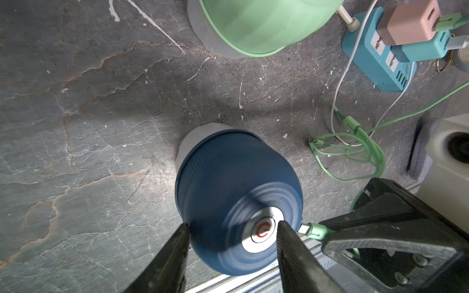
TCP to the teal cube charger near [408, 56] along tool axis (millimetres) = 202
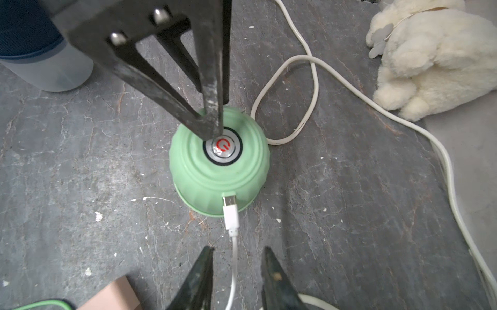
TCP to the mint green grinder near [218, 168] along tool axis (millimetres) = 44
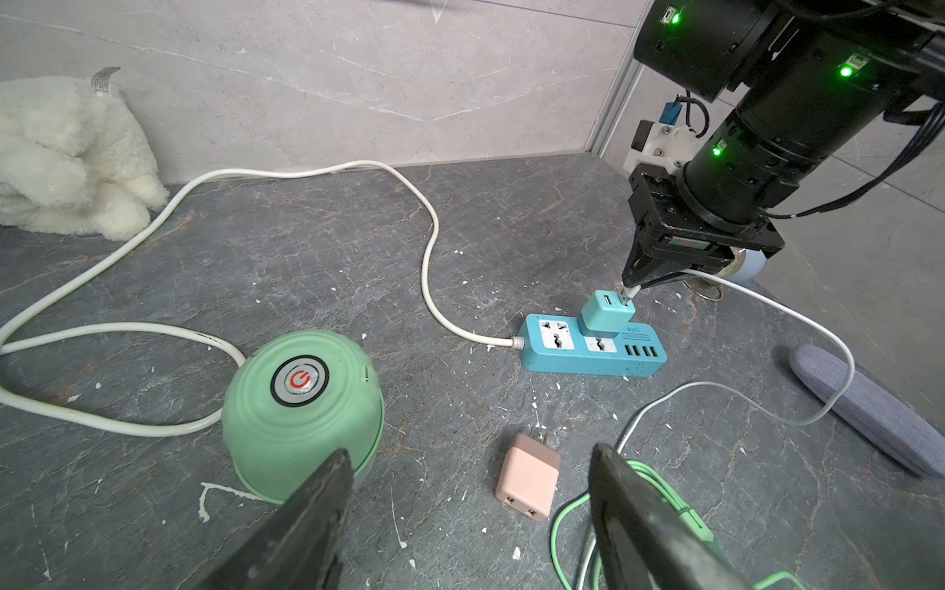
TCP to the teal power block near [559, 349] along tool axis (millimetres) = 213
